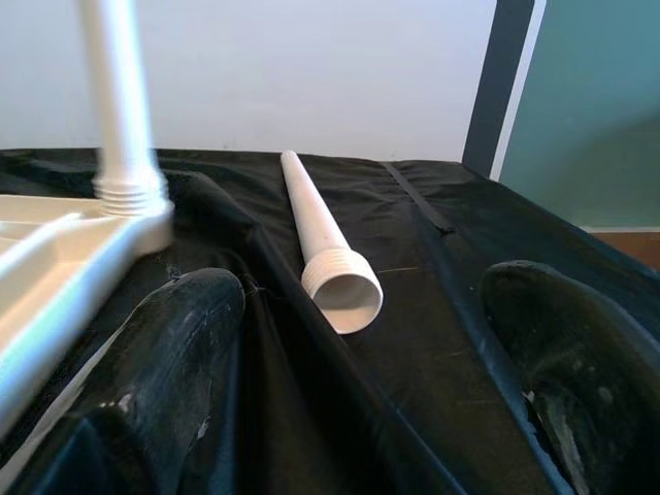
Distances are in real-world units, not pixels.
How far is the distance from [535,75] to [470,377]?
721mm

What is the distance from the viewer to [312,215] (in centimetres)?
32.7

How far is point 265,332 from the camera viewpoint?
221 mm

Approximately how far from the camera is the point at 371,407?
18.1 centimetres

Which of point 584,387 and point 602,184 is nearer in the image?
point 584,387

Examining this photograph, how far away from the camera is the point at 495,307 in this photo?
9.5 centimetres

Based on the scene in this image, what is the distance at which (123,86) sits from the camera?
264 mm

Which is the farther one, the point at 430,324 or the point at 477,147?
the point at 477,147

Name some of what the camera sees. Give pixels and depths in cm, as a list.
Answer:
- teal wall [587,113]: 80.2 cm

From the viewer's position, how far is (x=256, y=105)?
2.085ft

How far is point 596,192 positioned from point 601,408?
94.7 cm

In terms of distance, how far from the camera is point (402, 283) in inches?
11.59

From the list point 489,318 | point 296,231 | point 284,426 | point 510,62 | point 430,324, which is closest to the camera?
point 489,318

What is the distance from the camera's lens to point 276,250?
0.959 feet

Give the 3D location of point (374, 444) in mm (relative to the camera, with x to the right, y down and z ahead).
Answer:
(18, 80, 163)

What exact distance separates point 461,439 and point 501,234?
27.5 cm

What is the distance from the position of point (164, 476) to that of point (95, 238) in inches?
10.17

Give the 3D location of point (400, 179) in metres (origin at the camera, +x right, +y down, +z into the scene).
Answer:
(0.098, -0.084, 0.566)
